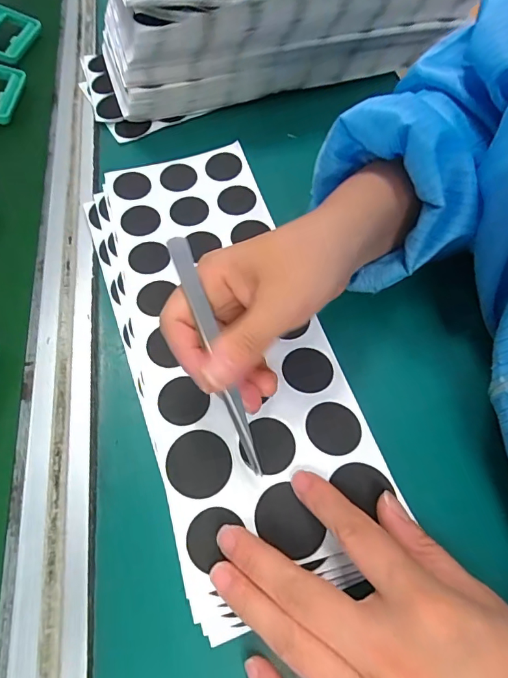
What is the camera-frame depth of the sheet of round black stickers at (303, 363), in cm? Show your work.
Edges: (118, 170), (241, 637)
True span across the line of sight ≈ 31.0 cm
Apparent span = √((241 − 118)² + (637 − 170)²) = 483 px
Focal length ≈ 430 px
Depth = focal length × true span / apparent span = 430 × 31.0 / 483 = 27.6 cm
